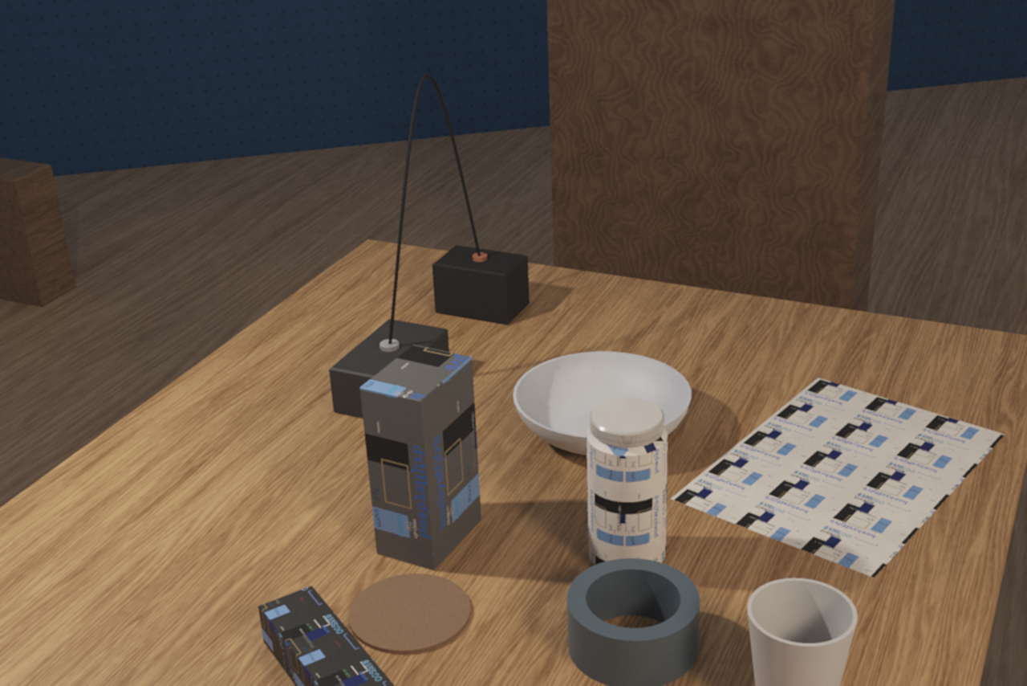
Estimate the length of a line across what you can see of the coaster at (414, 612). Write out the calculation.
Real span ~ 10.3 cm
Opposite edges: (349, 623), (469, 603)
Span in the image = sqrt((469 - 349)**2 + (623 - 603)**2) = 122 px
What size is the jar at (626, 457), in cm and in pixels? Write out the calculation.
Real span ~ 13.8 cm
Opposite edges: (626, 397), (628, 557)
Span in the image = sqrt((628 - 626)**2 + (557 - 397)**2) = 160 px
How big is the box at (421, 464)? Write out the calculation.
Real span ~ 20.0 cm
Opposite edges: (414, 344), (427, 568)
Span in the image = sqrt((427 - 414)**2 + (568 - 344)**2) = 224 px
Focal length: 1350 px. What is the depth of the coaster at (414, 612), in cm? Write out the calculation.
Depth = focal length * real span / span in the image = 1350 * 10.3 / 122 = 114.0 cm
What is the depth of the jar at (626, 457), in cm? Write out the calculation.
Depth = focal length * real span / span in the image = 1350 * 13.8 / 160 = 116.4 cm
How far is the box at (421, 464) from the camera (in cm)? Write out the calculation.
Depth = focal length * real span / span in the image = 1350 * 20.0 / 224 = 120.5 cm
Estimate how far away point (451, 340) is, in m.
1.609
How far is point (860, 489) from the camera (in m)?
1.291
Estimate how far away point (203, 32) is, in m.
3.992
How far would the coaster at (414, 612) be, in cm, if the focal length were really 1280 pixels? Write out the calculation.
Depth = focal length * real span / span in the image = 1280 * 10.3 / 122 = 108.1 cm
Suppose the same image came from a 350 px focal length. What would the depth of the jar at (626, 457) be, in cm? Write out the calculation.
Depth = focal length * real span / span in the image = 350 * 13.8 / 160 = 30.2 cm
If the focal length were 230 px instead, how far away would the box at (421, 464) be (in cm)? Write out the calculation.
Depth = focal length * real span / span in the image = 230 * 20.0 / 224 = 20.5 cm
